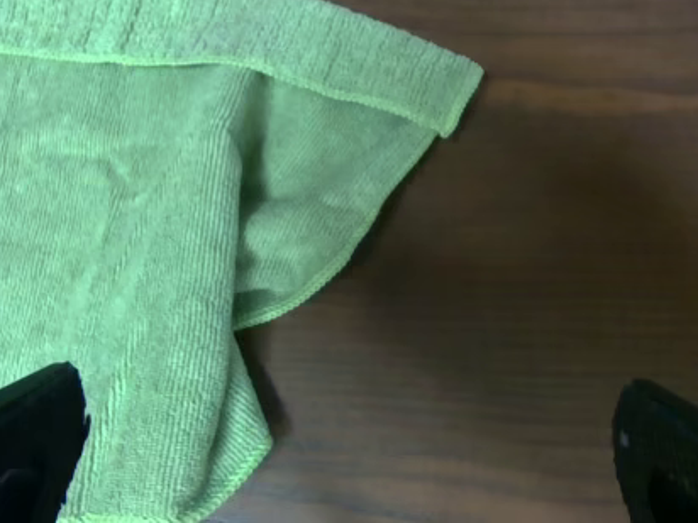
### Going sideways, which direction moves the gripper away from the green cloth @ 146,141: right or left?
right

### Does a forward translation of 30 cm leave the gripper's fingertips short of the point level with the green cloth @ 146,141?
no

